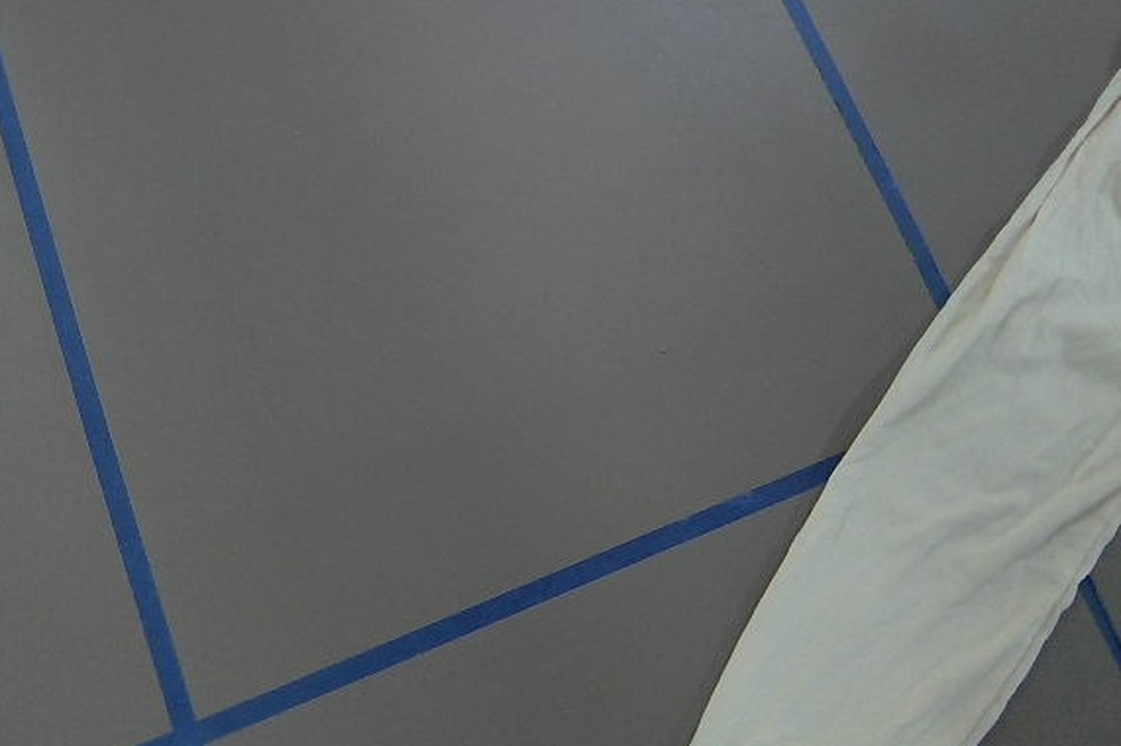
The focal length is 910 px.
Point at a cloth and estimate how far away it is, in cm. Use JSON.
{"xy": [953, 534], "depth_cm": 42.3}
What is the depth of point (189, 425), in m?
0.416
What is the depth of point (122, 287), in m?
0.430
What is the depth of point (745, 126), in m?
0.470
